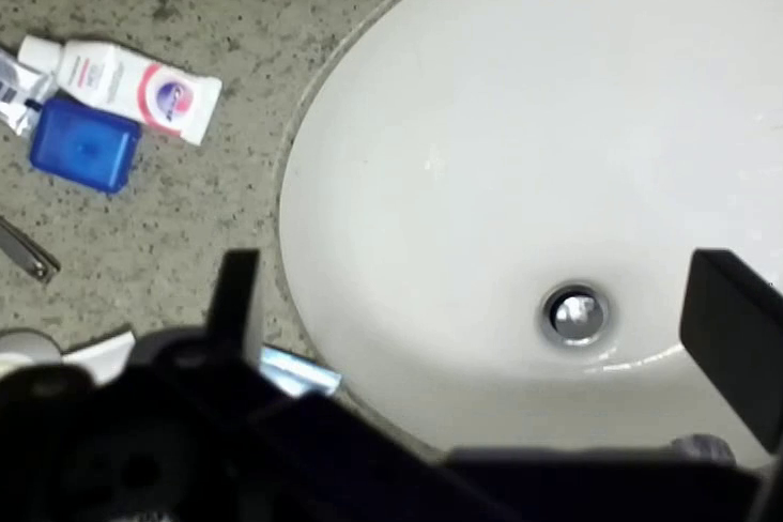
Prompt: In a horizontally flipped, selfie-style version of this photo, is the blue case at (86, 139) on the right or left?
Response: Right.

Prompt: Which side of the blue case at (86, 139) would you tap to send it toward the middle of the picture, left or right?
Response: Left.

